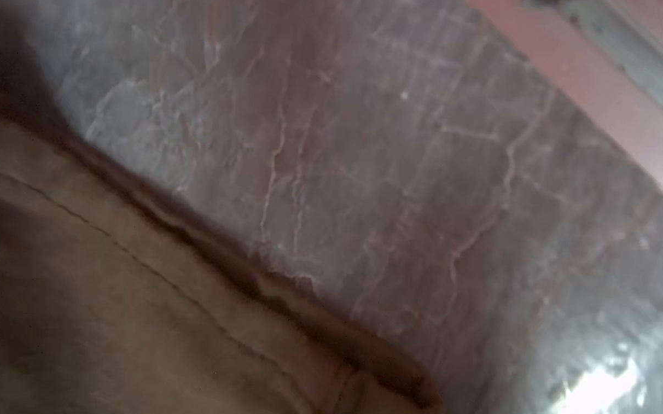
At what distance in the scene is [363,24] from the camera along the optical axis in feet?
0.30

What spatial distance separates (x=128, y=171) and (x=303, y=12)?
65 millimetres

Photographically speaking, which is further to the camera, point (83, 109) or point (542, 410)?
point (83, 109)

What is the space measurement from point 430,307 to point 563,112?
52mm

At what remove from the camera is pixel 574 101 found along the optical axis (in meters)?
0.08

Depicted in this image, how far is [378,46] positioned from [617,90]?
0.06 meters

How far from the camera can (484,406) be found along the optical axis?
88 mm

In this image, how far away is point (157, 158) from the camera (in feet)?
0.36

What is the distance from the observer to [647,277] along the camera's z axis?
75mm

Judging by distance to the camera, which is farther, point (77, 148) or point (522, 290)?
point (77, 148)

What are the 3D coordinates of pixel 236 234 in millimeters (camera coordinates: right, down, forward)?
(-26, 7, 106)

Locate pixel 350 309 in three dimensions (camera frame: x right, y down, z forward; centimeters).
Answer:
(0.5, 2.6, 9.7)

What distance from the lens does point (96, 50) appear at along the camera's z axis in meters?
0.11

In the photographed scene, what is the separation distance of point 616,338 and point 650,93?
0.06 meters

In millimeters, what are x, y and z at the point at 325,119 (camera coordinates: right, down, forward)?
(-1, -20, 95)

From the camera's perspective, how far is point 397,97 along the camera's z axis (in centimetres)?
9.0

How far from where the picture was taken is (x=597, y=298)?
0.257 feet

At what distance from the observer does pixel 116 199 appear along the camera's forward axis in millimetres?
113

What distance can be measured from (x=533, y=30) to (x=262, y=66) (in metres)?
0.07

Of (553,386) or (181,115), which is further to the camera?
(181,115)

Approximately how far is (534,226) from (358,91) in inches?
2.04
